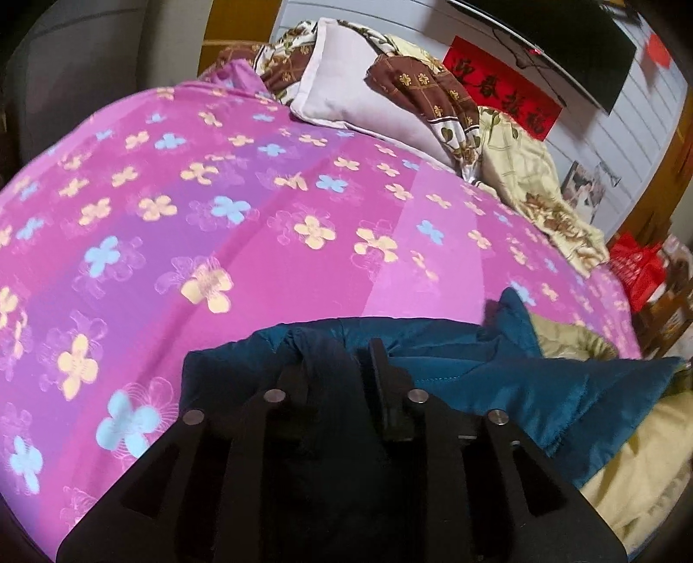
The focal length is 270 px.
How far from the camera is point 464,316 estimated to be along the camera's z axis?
0.223m

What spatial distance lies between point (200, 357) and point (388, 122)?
0.524 metres

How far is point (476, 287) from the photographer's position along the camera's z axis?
25.7cm

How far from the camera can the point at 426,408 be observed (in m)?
0.075

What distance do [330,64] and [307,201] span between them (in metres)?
0.422

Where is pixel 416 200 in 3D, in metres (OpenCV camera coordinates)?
(0.099, -0.113, 0.339)

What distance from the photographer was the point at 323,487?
6.7 cm

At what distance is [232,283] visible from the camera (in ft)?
0.552

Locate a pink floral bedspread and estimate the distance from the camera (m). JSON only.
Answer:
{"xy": [216, 207], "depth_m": 0.211}

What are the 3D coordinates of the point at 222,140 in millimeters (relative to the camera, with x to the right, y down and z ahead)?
(-162, -193, 297)

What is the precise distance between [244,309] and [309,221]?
0.357ft

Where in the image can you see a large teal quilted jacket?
(498, 373)

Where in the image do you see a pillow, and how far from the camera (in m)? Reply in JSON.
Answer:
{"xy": [360, 99], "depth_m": 0.430}

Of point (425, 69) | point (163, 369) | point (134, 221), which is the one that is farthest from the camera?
point (425, 69)

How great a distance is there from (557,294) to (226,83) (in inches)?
31.93

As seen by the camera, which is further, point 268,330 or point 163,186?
point 163,186

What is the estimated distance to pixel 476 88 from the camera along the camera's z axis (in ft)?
2.172

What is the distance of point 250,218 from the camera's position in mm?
213

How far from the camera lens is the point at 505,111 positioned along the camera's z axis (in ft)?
2.240
